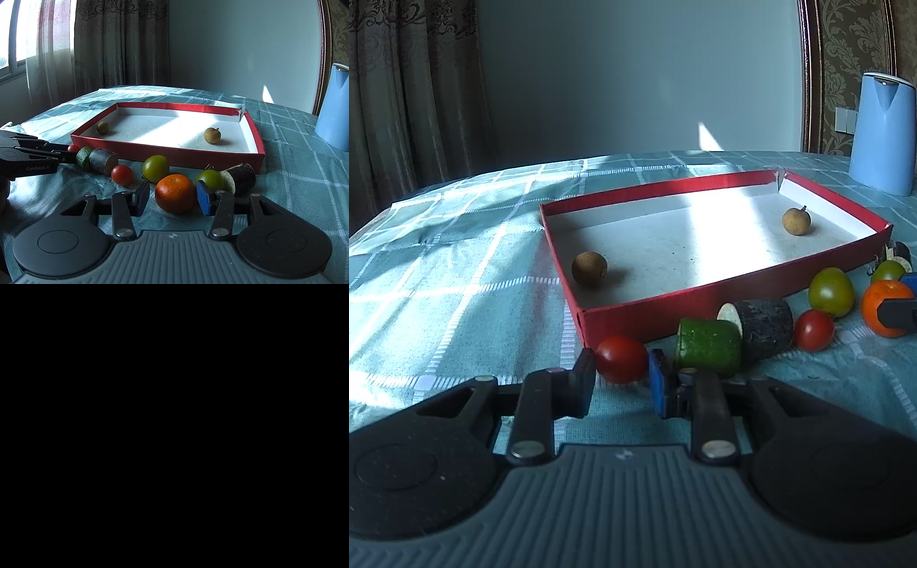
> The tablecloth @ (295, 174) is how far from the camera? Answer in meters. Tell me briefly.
Its depth is about 0.206 metres.
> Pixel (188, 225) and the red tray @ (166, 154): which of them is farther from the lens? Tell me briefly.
The red tray @ (166, 154) sits farther back.
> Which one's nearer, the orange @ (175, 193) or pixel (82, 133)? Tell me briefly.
Pretty sure it's the orange @ (175, 193).
